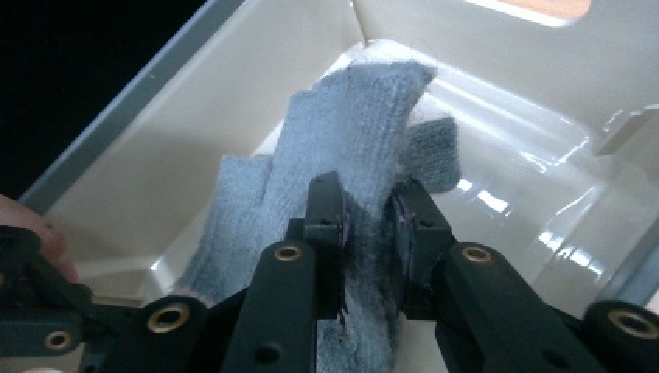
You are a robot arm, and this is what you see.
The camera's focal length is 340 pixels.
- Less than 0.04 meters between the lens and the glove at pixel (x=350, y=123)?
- no
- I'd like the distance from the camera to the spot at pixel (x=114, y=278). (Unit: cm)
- roughly 20.3 centimeters
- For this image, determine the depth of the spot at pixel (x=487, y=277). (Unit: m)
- roughly 0.063 meters
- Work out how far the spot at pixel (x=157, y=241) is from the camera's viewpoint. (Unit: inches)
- roughly 8.5 inches
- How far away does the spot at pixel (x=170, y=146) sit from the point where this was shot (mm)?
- roughly 188 millimeters
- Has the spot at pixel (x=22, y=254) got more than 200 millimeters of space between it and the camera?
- no
